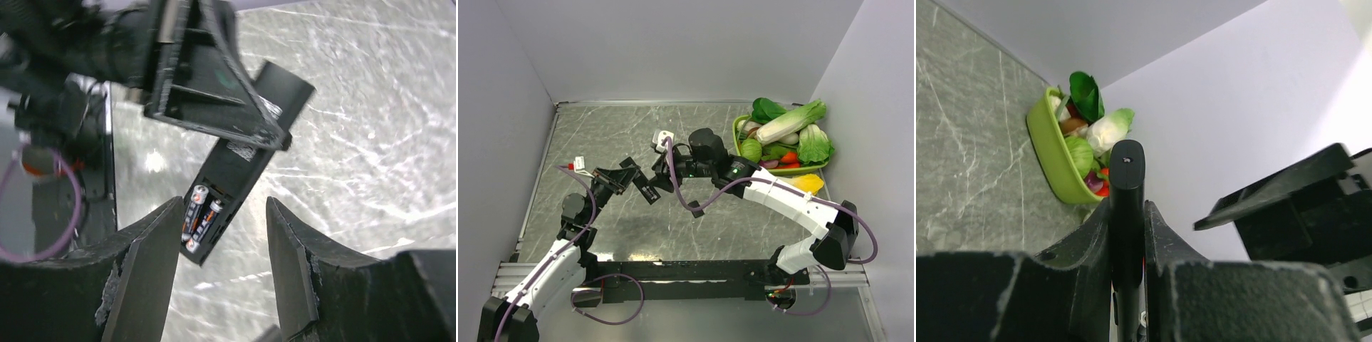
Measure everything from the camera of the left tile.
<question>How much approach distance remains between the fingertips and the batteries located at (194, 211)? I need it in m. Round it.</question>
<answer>0.02 metres</answer>
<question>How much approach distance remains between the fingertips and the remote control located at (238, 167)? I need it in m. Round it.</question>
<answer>0.04 metres</answer>
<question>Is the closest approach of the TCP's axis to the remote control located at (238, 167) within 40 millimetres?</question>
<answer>yes</answer>
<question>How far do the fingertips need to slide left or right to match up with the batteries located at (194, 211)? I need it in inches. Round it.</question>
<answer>left: 1 inch</answer>
